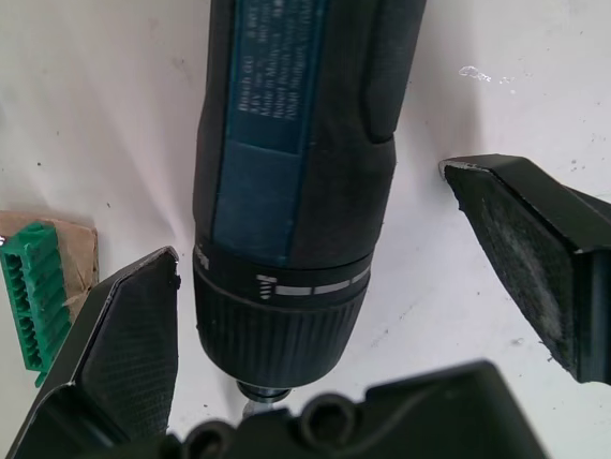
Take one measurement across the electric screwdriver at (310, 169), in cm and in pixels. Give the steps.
True size ≈ 3.9 cm
Endpoints: (196, 159), (391, 177)
Size in pixels = √((391 − 196)² + (177 − 159)²) = 196 px
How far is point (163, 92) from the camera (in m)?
0.10
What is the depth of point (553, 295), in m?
0.07
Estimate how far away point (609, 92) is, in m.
0.10
